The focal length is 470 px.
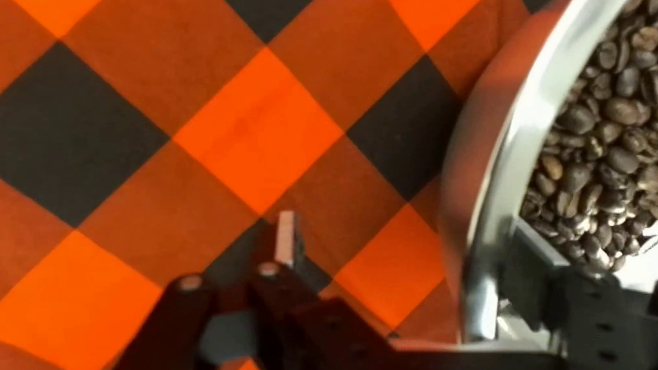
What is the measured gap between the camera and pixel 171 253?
0.16 m

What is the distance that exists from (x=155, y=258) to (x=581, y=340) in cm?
12.2

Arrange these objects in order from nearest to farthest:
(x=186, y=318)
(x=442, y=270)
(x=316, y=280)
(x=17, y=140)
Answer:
(x=186, y=318), (x=17, y=140), (x=316, y=280), (x=442, y=270)

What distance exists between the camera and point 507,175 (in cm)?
9.5

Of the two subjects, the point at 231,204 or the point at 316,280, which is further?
the point at 316,280

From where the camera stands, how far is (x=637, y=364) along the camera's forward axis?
87 millimetres

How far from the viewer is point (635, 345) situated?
0.306 ft

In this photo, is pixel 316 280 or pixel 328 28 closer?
pixel 328 28

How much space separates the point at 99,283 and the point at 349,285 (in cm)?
9.0

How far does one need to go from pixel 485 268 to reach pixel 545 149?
0.09m

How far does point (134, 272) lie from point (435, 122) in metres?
0.12

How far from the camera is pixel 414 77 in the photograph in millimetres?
170

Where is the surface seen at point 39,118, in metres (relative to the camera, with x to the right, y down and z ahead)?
(-0.082, -0.019, 0.131)

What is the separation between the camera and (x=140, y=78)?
0.14 meters

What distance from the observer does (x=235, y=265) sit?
0.17 m

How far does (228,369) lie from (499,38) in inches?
6.27

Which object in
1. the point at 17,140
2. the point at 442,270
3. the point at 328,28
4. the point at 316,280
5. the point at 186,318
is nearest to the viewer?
the point at 186,318

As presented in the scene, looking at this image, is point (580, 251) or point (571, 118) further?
point (580, 251)

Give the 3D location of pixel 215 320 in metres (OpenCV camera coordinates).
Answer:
(-0.026, 0.031, 0.107)

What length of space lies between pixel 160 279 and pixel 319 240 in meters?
0.06

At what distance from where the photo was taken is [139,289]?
15.5 centimetres

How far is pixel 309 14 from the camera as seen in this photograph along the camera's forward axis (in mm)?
150

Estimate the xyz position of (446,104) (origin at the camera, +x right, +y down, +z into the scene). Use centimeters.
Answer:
(4.3, -3.0, 17.8)
